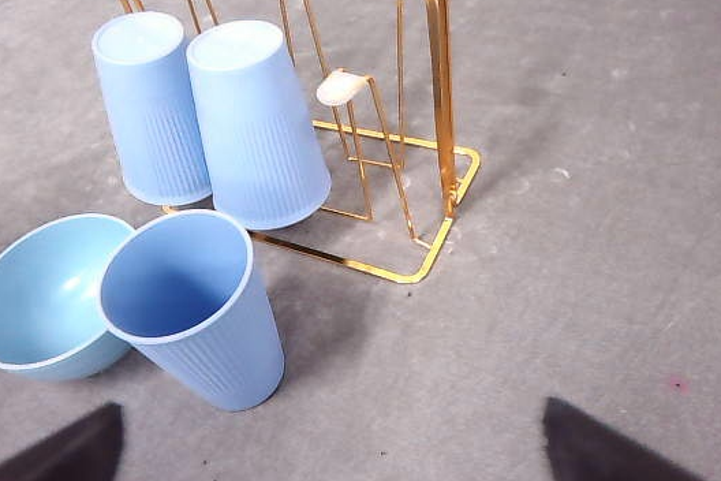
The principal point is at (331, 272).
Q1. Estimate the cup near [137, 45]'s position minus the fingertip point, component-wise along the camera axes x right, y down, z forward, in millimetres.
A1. (-119, -167, 252)

